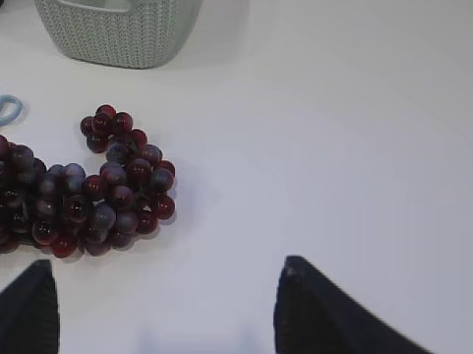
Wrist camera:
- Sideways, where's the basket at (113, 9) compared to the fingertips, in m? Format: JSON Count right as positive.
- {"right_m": -0.038}
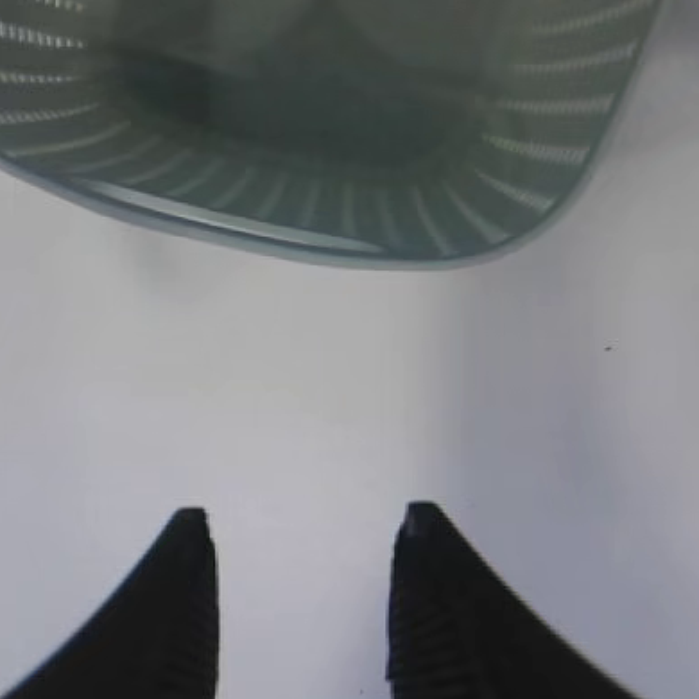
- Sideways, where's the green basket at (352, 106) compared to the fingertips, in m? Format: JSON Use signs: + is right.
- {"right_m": 0.020}
